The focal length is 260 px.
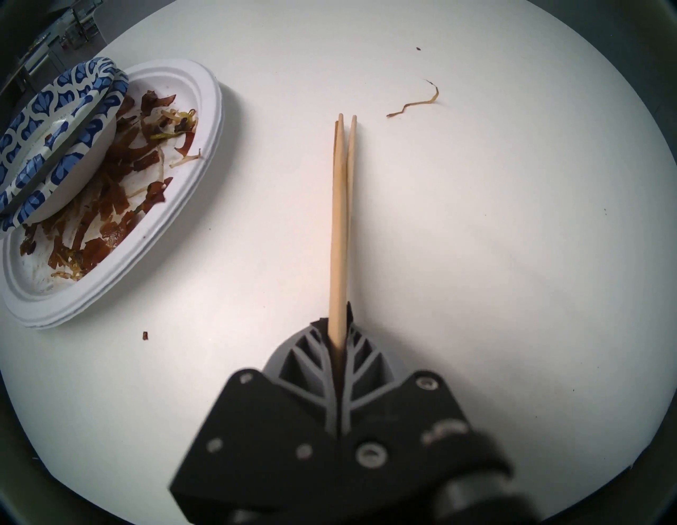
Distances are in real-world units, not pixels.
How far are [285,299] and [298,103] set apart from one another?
0.158 metres

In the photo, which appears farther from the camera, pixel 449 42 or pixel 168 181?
pixel 449 42

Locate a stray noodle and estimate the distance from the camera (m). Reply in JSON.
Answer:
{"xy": [409, 104], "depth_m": 0.190}

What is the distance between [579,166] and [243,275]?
25.2cm

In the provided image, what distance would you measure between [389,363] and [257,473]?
0.053m

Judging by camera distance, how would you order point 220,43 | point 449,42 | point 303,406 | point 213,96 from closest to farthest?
point 303,406 → point 213,96 → point 449,42 → point 220,43

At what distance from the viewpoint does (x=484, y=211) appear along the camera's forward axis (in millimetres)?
152

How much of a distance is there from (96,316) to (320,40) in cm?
31.1

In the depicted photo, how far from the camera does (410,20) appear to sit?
254 mm

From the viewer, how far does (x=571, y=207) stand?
0.150m

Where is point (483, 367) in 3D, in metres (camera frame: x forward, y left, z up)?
(0.119, -0.074, -0.055)

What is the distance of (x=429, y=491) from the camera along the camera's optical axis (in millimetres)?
40

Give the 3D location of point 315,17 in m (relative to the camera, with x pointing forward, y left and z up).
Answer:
(0.265, 0.023, 0.285)

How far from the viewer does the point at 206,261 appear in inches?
5.90

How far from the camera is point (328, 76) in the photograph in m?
0.211

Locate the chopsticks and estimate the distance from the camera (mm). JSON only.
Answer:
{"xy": [341, 220], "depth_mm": 131}

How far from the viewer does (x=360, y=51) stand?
225 mm

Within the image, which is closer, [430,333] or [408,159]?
[430,333]

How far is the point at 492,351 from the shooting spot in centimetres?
12.2
